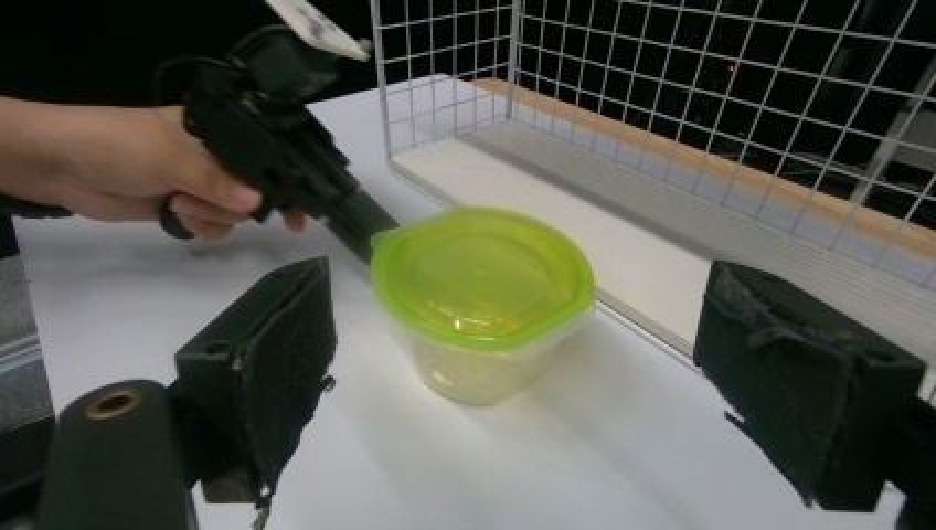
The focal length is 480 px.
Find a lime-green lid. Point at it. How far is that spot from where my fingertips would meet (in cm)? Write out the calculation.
Where the fingertips would meet: at (505, 292), depth ≈ 11.2 cm
Lime-green lid: at (480, 299), depth ≈ 22.2 cm
Forward = object depth - fingertip depth = 22.2 - 11.2 = 11.0 cm
Right of the fingertips ≈ -0.3 cm
Down from the fingertips ≈ 0.9 cm
Total distance = √(forward² + right² + down²) = √(11.0² + (-0.3)² + 0.9²) = 11.0 cm
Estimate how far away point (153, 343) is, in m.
0.270
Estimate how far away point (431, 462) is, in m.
0.217
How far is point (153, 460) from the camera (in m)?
0.052
